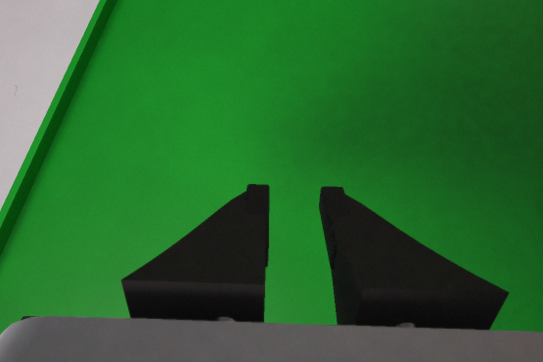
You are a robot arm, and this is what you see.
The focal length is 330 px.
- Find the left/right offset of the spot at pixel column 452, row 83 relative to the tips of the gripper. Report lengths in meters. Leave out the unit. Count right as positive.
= 0.084
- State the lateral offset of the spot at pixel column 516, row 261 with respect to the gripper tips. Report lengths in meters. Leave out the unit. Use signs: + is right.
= 0.099
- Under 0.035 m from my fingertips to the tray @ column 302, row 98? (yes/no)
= No.
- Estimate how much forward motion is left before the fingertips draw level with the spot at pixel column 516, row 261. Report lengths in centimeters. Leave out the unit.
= 1.3
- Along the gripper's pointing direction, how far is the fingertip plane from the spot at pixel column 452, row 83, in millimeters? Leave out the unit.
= 73
